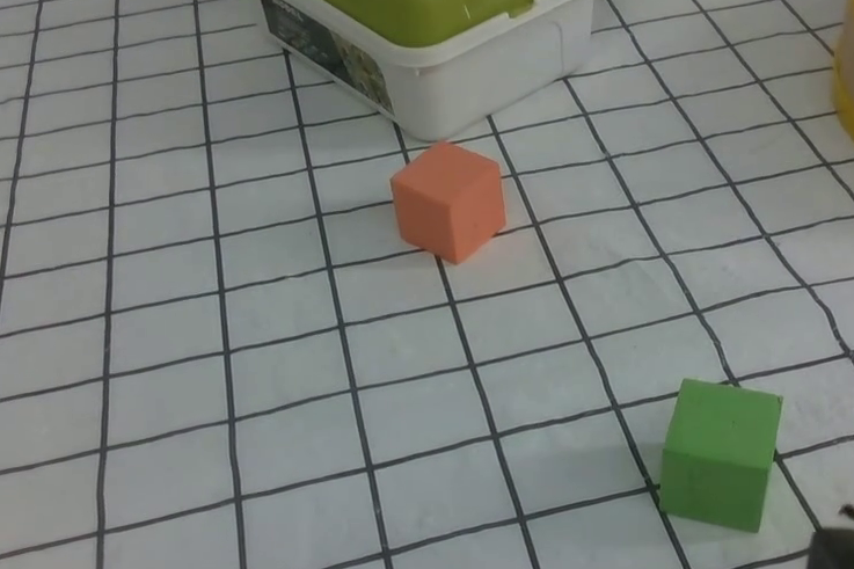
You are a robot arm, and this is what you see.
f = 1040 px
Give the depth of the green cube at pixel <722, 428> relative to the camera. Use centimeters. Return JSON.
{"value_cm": 34.5}
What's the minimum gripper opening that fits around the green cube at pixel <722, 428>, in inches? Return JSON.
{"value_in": 1.3}
